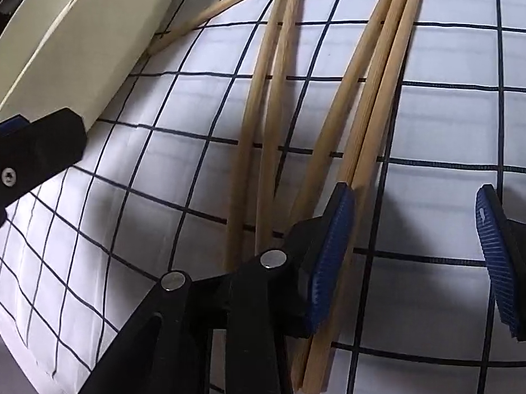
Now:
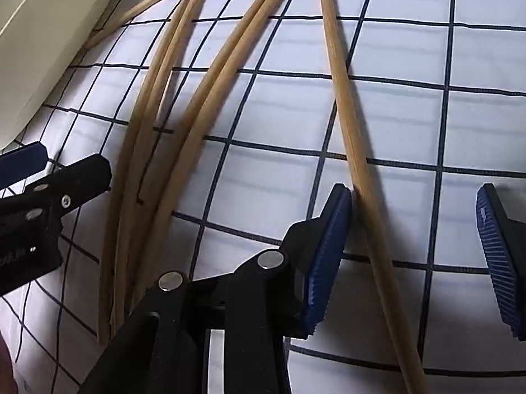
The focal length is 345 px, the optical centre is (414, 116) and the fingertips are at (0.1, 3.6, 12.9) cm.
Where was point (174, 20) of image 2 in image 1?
[272, 22]
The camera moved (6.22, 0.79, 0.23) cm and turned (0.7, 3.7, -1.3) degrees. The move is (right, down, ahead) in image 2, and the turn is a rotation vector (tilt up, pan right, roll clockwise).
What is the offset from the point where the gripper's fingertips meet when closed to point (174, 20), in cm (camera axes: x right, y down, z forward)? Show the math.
Same point in image 1: (272, 22)
Lens distortion: too large to triangulate
Depth ≈ 17.8 cm
Right of the camera ≈ -15.6 cm
Down from the camera ≈ -6.2 cm
From the fingertips = (right, down, depth) − fingertips = (-15.6, -6.2, 17.8) − (0.1, 3.6, 12.9) = (-15.7, -9.8, 4.9) cm
Would closing now pinch that exact spot? no
